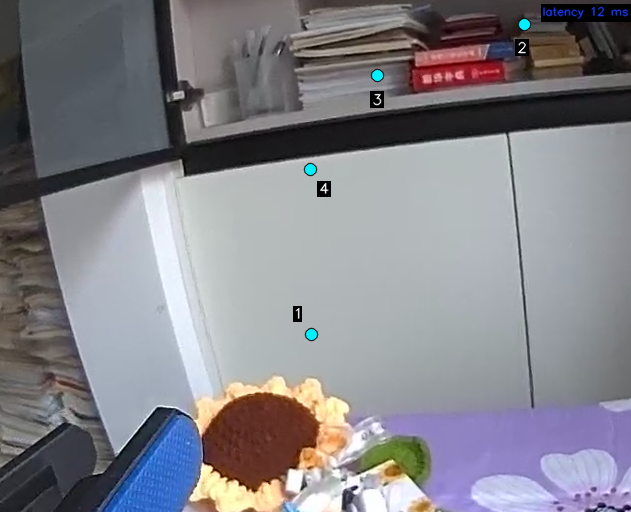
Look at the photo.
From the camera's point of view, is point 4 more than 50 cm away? yes
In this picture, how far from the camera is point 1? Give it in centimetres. 94.1 cm
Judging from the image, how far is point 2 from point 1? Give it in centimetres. 61.7 cm
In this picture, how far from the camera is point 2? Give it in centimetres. 88.3 cm
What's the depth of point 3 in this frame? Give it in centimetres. 86.1 cm
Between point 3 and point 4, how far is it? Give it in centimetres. 17.4 cm
